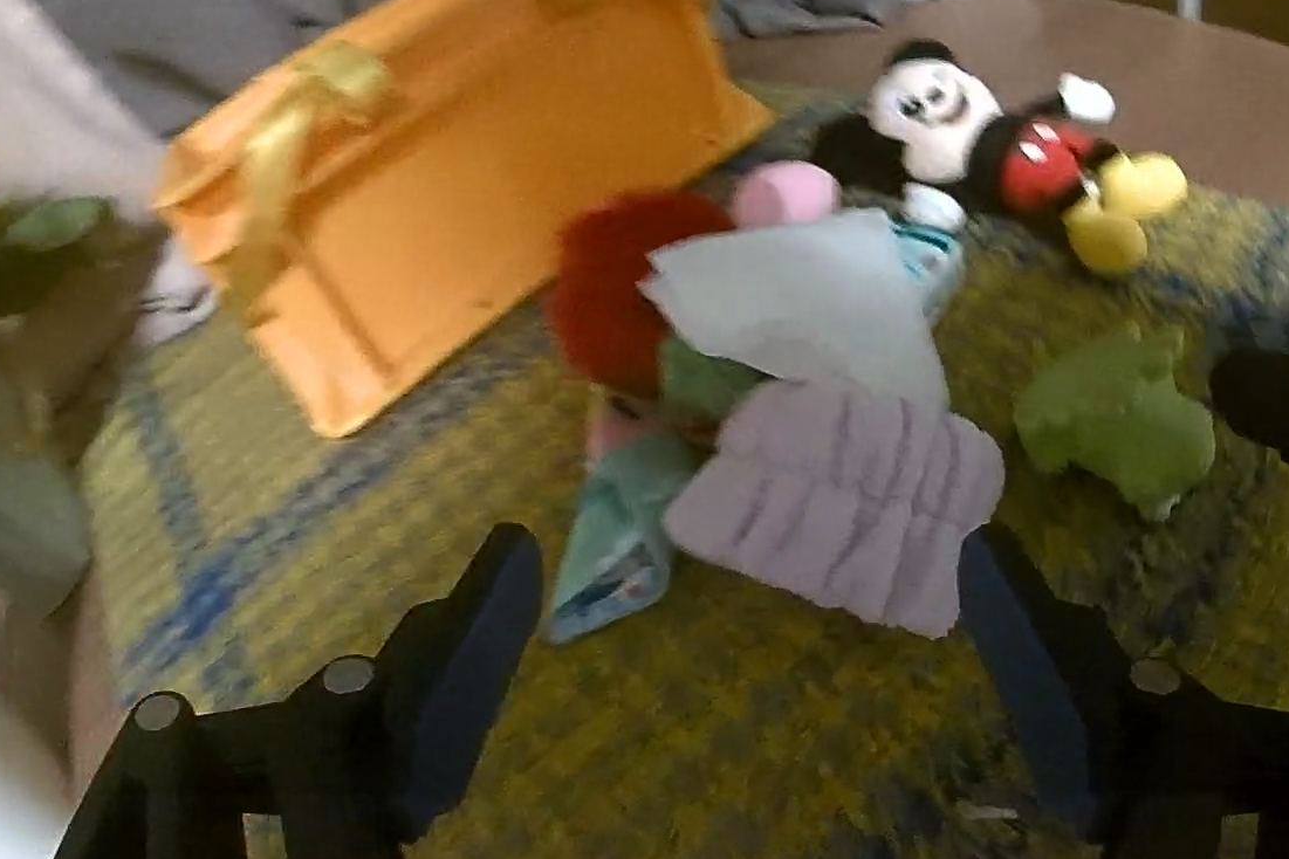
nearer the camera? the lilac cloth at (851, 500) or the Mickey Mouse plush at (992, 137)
Of the two, the lilac cloth at (851, 500) and the Mickey Mouse plush at (992, 137), the one nearest the camera is the lilac cloth.
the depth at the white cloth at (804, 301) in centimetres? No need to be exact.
The scene depth at the white cloth at (804, 301) is 20cm.
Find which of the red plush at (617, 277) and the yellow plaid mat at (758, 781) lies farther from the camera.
Out of the red plush at (617, 277) and the yellow plaid mat, the one further from the camera is the red plush.
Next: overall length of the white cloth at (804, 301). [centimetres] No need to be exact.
The object referred to as the white cloth at (804, 301) is roughly 9cm long.
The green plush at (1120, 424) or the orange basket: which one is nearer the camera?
Between the green plush at (1120, 424) and the orange basket, the lens is nearest to the green plush.
